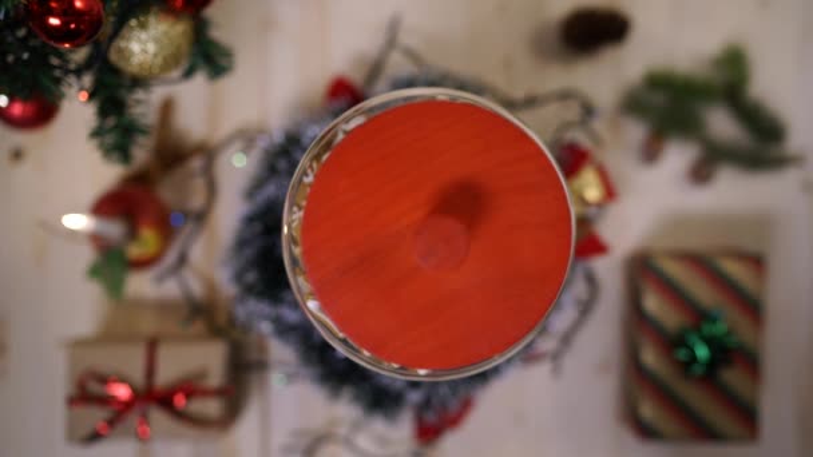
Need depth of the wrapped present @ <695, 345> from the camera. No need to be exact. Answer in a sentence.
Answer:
From where the picture was taken, the wrapped present @ <695, 345> is about 0.61 m away.
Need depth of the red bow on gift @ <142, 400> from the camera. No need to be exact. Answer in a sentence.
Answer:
From where the picture was taken, the red bow on gift @ <142, 400> is about 0.58 m away.
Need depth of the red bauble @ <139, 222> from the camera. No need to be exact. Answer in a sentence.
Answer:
From where the picture was taken, the red bauble @ <139, 222> is about 0.62 m away.
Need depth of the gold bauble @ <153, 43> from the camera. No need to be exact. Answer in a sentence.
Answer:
From where the picture was taken, the gold bauble @ <153, 43> is about 0.48 m away.
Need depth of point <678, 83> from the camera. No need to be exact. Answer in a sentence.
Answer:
From where the picture was taken, point <678, 83> is about 0.63 m away.
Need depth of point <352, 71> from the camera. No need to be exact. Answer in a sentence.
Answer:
From where the picture was taken, point <352, 71> is about 0.65 m away.
